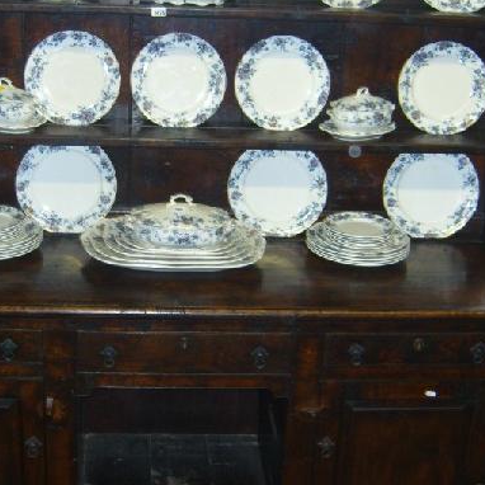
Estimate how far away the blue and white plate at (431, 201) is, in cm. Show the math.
Opposite edges: (382, 193), (480, 193)
Real span ≈ 28.5 cm
Apparent span = 480 - 382 = 98 px
Focal length ≈ 990 px
Distance = focal length * real span / apparent span = 990 * 28.5 / 98 = 287.9 cm
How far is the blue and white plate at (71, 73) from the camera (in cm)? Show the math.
Opposite edges: (23, 78), (120, 78)
Real span ≈ 26.9 cm
Apparent span = 120 - 23 = 97 px
Distance = focal length * real span / apparent span = 990 * 26.9 / 97 = 274.5 cm
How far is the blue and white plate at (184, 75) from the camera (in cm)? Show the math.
Opposite edges: (130, 80), (227, 80)
Real span ≈ 26.7 cm
Apparent span = 227 - 130 = 97 px
Distance = focal length * real span / apparent span = 990 * 26.7 / 97 = 272.5 cm
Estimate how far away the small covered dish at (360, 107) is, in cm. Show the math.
Opposite edges: (327, 108), (395, 107)
Real span ≈ 18.1 cm
Apparent span = sqrt((395 - 327)^2 + (108 - 107)^2) = 68 px
Distance = focal length * real span / apparent span = 990 * 18.1 / 68 = 263.5 cm
